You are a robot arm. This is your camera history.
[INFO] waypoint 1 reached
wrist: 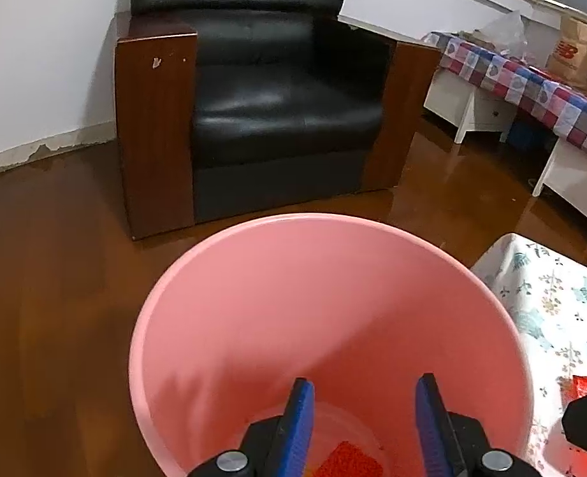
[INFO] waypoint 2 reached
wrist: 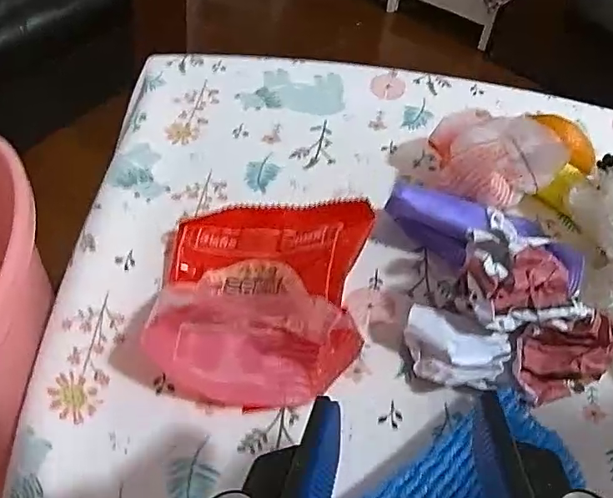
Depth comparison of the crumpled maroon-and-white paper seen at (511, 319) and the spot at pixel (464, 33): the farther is the spot at pixel (464, 33).
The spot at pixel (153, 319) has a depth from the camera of 0.182 meters.
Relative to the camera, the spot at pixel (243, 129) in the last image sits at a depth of 0.298 meters.
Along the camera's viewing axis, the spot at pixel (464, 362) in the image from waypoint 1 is 0.234 meters out.
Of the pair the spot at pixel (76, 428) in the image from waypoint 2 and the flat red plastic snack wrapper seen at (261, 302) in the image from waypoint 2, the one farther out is the flat red plastic snack wrapper seen at (261, 302) in the image from waypoint 2.
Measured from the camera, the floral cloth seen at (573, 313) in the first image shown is 0.277 meters away.
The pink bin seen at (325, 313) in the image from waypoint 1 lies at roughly 0.312 meters from the camera.
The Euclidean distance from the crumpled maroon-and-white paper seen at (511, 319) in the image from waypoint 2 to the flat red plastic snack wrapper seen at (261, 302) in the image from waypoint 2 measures 0.100 meters.
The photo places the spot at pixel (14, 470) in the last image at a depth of 0.156 meters.
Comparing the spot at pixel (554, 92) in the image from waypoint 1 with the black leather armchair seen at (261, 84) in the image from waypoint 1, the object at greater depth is the spot at pixel (554, 92) in the image from waypoint 1.
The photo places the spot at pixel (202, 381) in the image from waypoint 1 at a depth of 0.250 meters.
